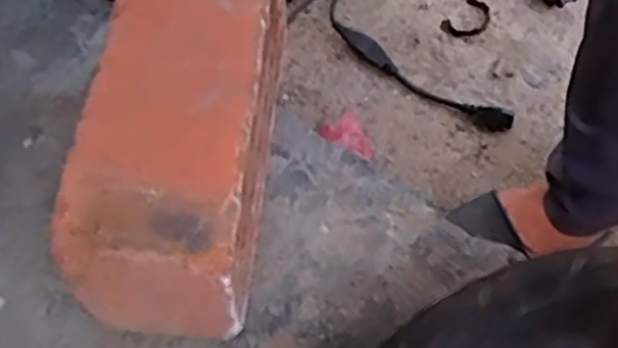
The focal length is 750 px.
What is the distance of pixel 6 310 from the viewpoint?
44.3 centimetres

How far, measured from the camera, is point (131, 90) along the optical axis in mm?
389

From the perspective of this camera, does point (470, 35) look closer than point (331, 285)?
No

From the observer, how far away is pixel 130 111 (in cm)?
38.2

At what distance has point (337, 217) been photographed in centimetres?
47.5

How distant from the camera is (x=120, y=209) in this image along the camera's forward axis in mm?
352

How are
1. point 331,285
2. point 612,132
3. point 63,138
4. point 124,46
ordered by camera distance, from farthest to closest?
1. point 612,132
2. point 63,138
3. point 331,285
4. point 124,46

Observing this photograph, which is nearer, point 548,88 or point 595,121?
point 595,121

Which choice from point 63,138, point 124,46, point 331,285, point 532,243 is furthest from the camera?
point 532,243

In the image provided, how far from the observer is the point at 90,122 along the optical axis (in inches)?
14.78

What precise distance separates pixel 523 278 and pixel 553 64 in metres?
0.702

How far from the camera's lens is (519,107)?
3.179 feet

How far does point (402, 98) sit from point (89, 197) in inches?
26.55

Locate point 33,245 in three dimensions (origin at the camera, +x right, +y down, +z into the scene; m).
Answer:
(-0.167, 0.043, 0.468)

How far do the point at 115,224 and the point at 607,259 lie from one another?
23.6cm

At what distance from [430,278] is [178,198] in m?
0.177

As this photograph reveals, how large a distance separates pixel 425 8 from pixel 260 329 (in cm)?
73.1

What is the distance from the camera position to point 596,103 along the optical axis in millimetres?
687

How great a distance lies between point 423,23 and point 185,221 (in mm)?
772

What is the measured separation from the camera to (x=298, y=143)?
1.657 feet

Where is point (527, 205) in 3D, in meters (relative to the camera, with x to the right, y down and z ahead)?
(0.247, 0.036, 0.835)

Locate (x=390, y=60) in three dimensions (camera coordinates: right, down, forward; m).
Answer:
(0.111, -0.154, 1.008)

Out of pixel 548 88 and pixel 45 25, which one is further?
pixel 548 88
